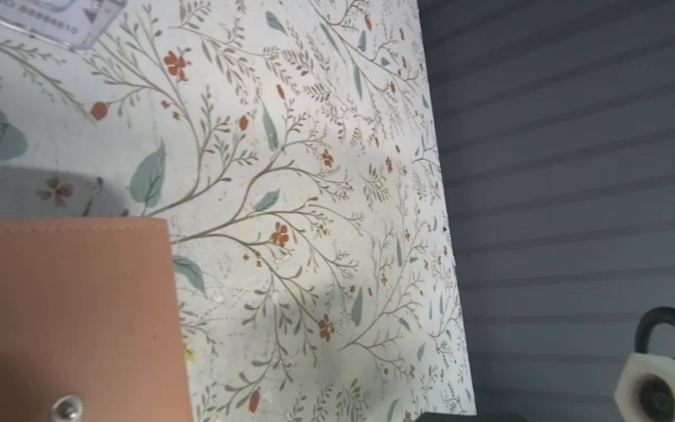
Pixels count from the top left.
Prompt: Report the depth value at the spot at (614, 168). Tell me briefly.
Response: Maybe 53.3 cm.

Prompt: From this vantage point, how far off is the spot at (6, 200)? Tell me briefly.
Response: 12.6 cm.

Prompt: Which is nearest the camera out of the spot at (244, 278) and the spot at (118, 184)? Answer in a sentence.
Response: The spot at (118, 184) is the nearer one.

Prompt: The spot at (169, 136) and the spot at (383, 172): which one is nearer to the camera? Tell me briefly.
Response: Looks like the spot at (169, 136).

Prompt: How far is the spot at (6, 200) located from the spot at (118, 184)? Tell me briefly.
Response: About 3.9 cm, straight-line.

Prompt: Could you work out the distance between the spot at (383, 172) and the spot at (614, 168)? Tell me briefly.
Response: 36.6 cm

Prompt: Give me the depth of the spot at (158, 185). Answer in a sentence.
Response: Its depth is about 17.5 cm.

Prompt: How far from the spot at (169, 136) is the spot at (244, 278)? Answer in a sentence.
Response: It comes to 8.0 cm.

